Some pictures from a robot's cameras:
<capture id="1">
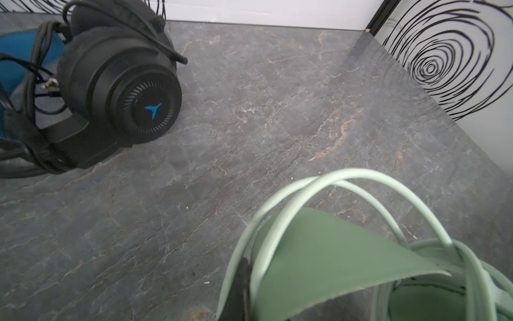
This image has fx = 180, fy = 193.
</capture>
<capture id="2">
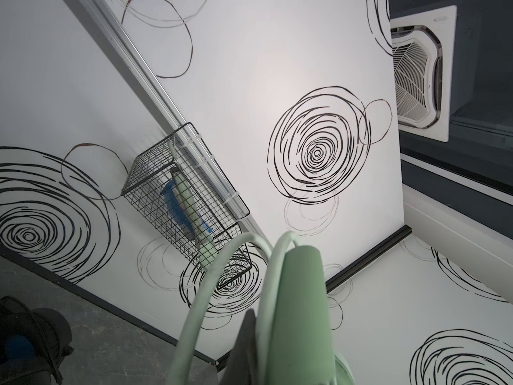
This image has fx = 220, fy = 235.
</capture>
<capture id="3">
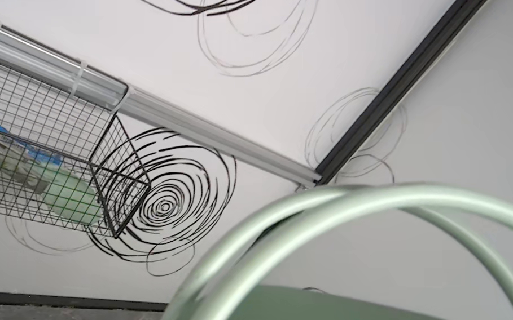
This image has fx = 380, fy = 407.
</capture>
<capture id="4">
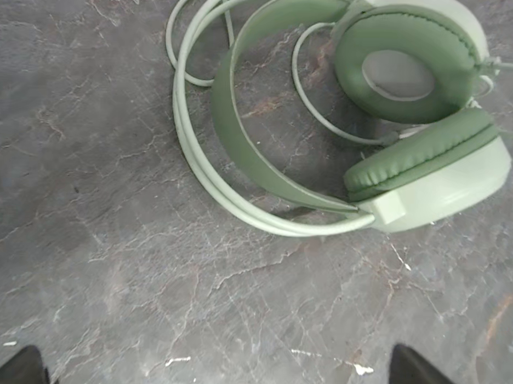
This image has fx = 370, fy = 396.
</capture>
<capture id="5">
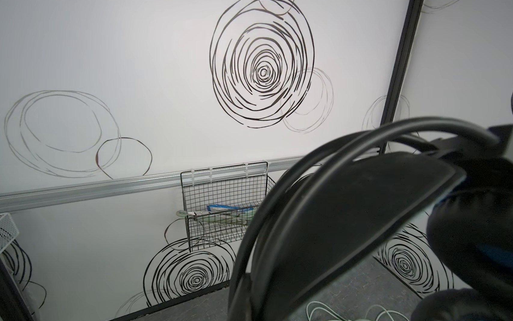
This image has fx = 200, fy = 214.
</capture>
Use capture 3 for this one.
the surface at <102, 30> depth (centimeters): 47.7
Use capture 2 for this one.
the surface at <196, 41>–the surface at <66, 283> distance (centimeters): 58.8
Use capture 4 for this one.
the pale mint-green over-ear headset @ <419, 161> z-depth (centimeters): 23.0
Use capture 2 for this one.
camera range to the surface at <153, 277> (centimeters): 61.7
